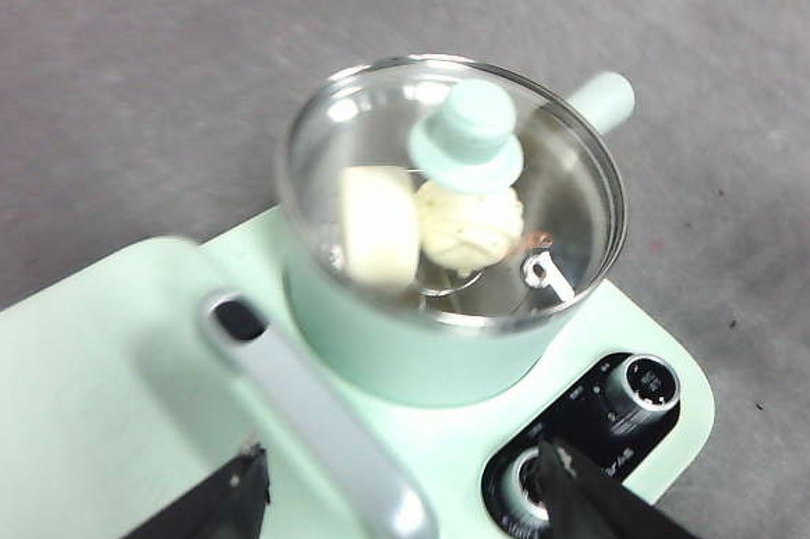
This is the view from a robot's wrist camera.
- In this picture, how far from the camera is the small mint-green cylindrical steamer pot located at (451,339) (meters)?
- Looks like 0.259 meters.
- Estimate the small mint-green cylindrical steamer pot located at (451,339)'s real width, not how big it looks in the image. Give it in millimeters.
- 149 millimeters or so.
